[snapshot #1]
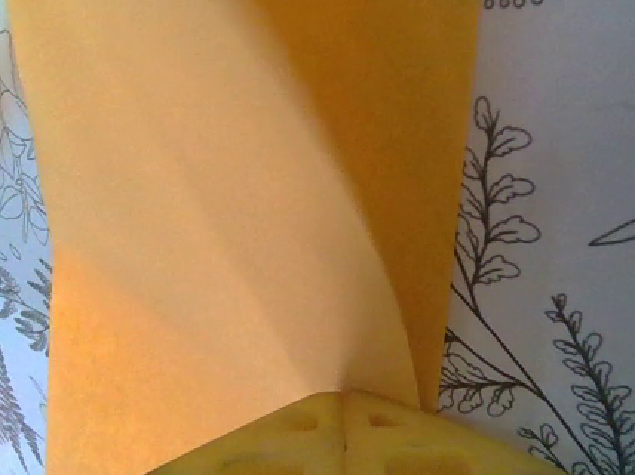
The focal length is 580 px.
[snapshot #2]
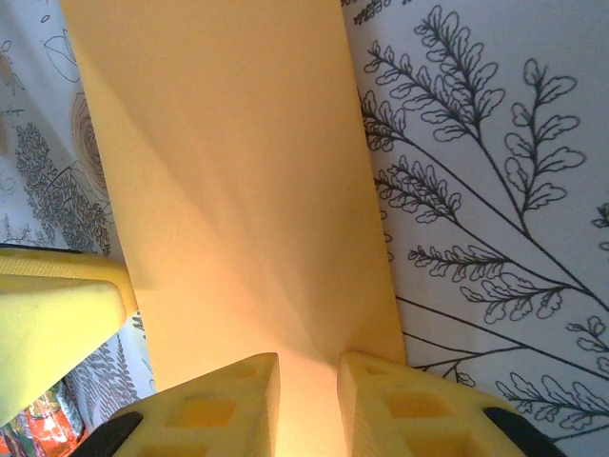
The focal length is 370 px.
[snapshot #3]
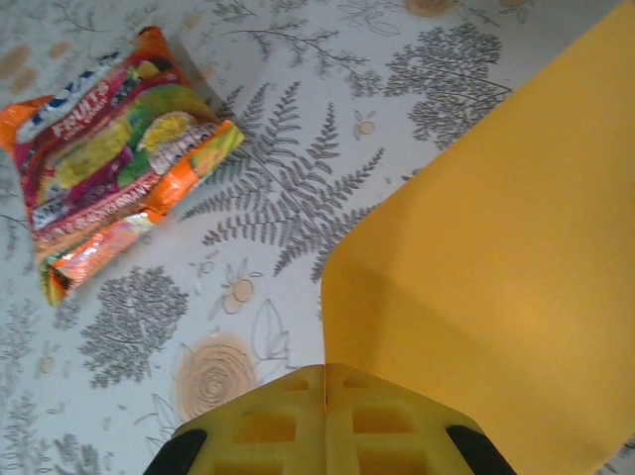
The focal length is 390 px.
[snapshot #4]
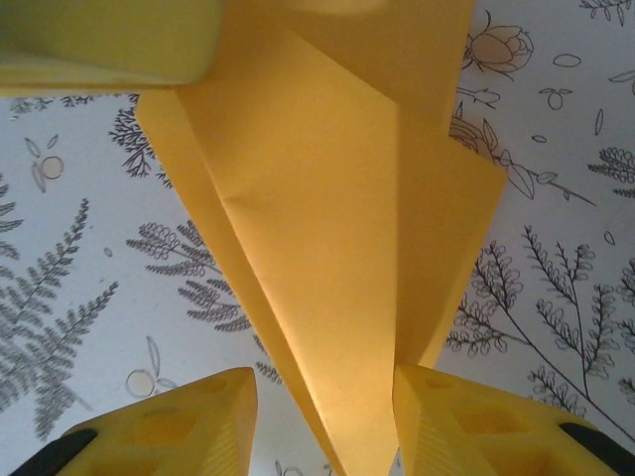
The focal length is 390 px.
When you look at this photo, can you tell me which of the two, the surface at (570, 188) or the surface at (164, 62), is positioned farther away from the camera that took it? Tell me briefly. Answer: The surface at (570, 188) is further away.
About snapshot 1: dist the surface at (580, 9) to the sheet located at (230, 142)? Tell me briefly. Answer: That's roughly 52 millimeters.
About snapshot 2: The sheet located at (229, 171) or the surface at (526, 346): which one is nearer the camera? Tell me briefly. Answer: The surface at (526, 346) is nearer the lens.
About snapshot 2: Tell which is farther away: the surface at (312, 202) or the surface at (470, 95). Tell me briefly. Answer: The more distant is the surface at (312, 202).
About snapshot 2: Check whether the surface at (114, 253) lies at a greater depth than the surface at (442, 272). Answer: Yes.
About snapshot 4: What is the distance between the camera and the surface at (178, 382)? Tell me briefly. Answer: 114 millimeters, roughly.
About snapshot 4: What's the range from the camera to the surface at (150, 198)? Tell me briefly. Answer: Looks like 120 millimeters.
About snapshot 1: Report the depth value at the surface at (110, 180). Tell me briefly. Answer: That's 111 millimeters.
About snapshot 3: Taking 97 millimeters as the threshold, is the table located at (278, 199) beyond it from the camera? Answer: Yes.
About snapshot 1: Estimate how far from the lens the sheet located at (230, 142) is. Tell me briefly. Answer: Depth: 88 millimeters.
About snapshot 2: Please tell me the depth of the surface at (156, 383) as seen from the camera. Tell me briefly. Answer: Around 151 millimeters.
